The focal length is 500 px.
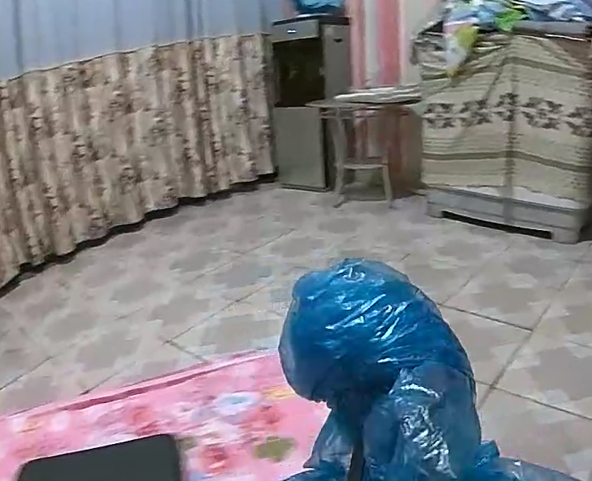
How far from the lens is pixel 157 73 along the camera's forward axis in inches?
99.69

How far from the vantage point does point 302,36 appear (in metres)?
2.652

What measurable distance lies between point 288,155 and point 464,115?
125.9cm

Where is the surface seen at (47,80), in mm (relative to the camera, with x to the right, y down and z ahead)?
(-1219, -805, 2112)

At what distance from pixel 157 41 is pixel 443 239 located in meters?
1.818

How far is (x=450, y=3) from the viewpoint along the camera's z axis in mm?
1966

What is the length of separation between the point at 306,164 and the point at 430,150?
3.020 feet

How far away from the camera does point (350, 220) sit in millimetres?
2316

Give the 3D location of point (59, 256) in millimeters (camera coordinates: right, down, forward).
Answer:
(-1256, 30, 2419)

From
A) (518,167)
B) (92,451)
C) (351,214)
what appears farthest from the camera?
(351,214)

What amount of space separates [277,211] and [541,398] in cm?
178.9

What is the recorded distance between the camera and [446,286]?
1587 mm

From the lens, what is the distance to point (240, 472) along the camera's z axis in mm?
333

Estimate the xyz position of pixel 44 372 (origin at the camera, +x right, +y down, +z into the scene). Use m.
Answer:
(-0.814, 0.369, 1.396)

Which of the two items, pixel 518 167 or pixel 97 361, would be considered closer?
pixel 97 361

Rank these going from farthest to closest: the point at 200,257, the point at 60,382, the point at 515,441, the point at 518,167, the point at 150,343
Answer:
the point at 200,257 → the point at 518,167 → the point at 150,343 → the point at 60,382 → the point at 515,441

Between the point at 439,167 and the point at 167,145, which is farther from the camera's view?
the point at 167,145

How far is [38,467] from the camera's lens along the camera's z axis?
342mm

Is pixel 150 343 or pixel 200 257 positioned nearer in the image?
pixel 150 343

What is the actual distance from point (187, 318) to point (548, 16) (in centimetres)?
172.5

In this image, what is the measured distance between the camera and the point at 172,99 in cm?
264.1

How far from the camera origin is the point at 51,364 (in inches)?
56.58

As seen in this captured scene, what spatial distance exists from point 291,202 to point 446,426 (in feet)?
8.611
